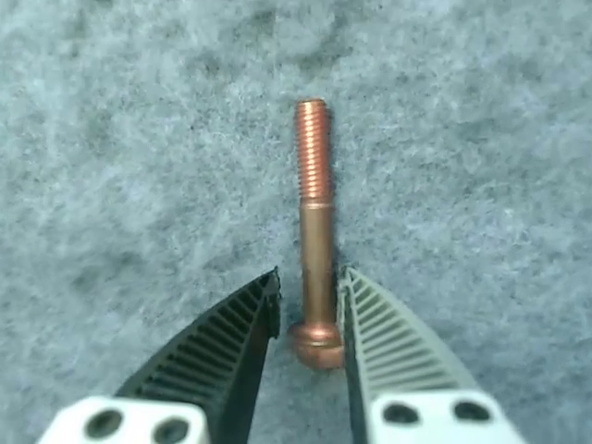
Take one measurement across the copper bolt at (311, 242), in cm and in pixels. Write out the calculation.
Actual size ≈ 7.7 cm
Edges: (304, 100), (318, 368)
Apparent size = √((318 - 304)² + (368 - 100)²) = 268 px
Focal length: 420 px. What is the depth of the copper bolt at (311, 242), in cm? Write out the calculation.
Depth = focal length × actual size / apparent size = 420 × 7.7 / 268 = 12.1 cm
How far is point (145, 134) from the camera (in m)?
0.121
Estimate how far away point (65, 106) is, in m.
0.120
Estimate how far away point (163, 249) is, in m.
0.124
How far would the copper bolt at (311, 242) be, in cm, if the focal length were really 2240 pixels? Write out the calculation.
Depth = focal length × actual size / apparent size = 2240 × 7.7 / 268 = 64.4 cm
